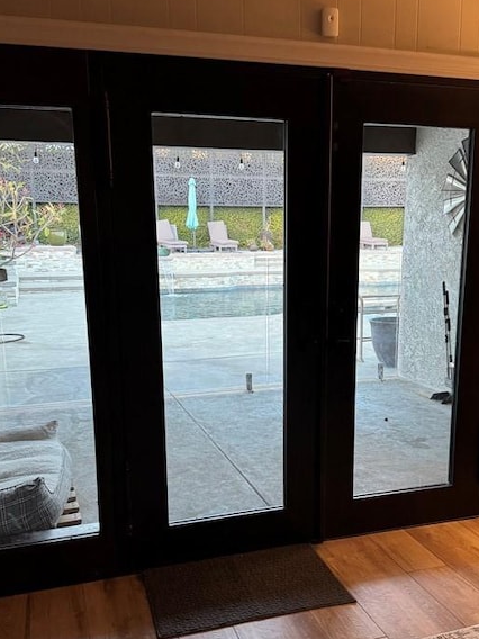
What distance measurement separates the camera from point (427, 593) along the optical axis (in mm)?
2437

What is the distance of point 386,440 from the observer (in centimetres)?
318

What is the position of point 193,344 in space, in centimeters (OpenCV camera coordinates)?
(-19, 11, 272)

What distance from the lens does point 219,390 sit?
2.82 m

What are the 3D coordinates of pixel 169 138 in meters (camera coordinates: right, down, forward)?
(-0.28, -0.71, 2.58)

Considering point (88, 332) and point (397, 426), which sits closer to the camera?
point (88, 332)

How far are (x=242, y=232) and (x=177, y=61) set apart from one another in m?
0.69

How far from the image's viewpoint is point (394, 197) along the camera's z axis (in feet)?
9.45

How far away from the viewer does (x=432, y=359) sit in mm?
3153

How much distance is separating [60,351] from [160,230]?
0.63 metres

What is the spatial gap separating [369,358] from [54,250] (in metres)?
1.50

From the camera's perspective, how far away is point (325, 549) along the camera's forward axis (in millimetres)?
2822

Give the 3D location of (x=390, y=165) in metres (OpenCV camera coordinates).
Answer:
(0.68, -0.68, 2.84)

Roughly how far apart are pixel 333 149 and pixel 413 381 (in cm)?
122

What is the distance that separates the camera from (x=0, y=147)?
96.0 inches

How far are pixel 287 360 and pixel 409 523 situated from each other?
107 cm

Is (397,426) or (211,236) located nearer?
(211,236)

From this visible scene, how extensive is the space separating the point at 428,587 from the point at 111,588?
4.32 feet

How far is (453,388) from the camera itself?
3041 mm

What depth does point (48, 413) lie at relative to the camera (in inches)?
103
